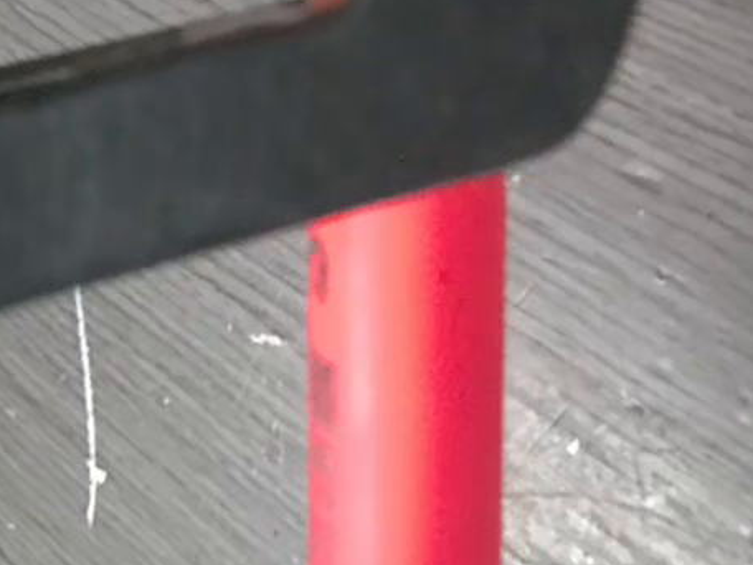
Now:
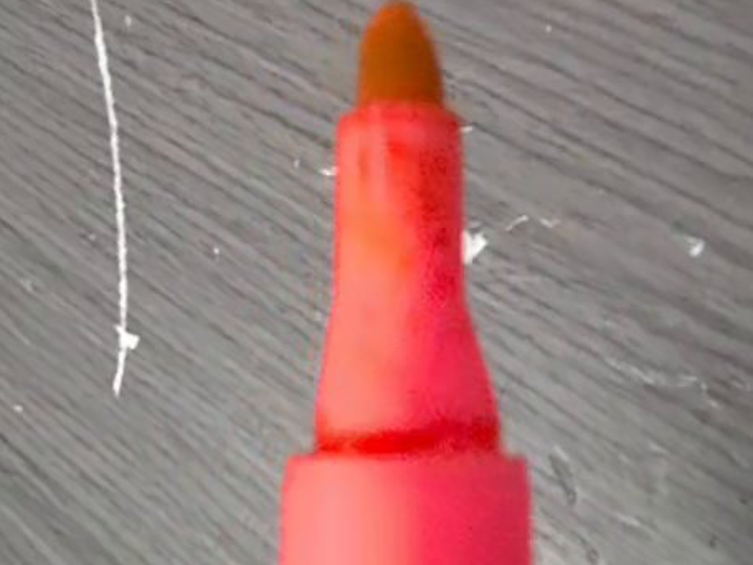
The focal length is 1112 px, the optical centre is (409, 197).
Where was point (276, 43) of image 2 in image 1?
hidden
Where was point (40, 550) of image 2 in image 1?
out of view
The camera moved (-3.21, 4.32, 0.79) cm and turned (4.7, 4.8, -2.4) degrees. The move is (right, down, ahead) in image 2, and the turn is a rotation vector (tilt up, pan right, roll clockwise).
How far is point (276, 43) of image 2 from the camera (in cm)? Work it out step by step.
Match in image 1: hidden, so can't triangulate
Depth by eye ~ 19.7 cm
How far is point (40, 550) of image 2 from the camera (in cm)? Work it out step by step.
Match in image 1: out of view, so can't triangulate
Depth by eye ~ 21.4 cm
